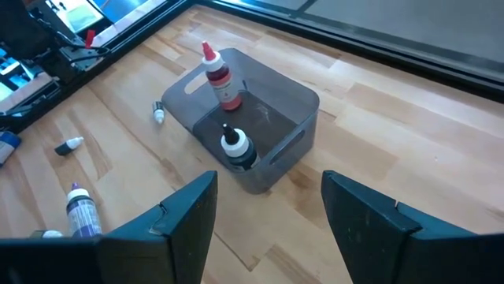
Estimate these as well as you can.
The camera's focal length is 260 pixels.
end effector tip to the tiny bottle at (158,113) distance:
39.4 centimetres.
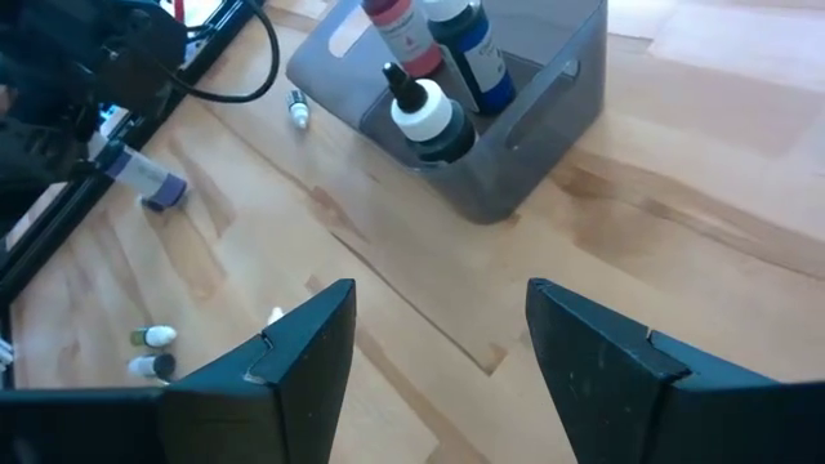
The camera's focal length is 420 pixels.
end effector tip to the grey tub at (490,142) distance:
11.4 centimetres.
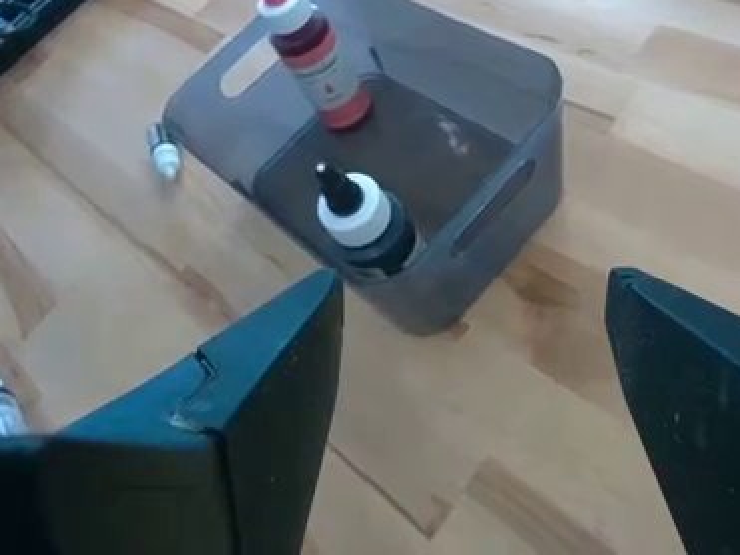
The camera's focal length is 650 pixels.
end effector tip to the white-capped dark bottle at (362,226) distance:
15.5 centimetres.
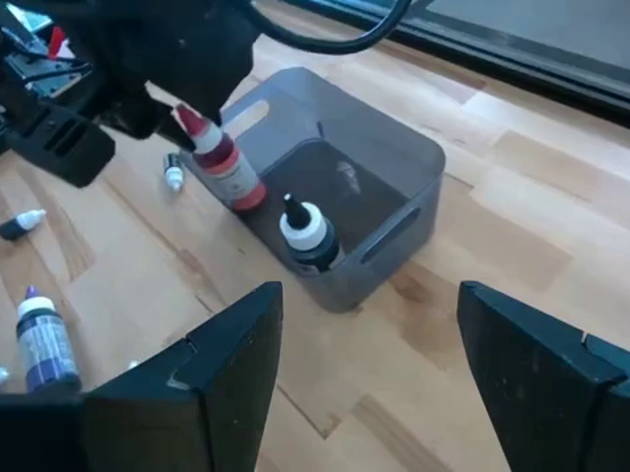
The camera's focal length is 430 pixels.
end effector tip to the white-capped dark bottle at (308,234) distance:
16.3 centimetres.
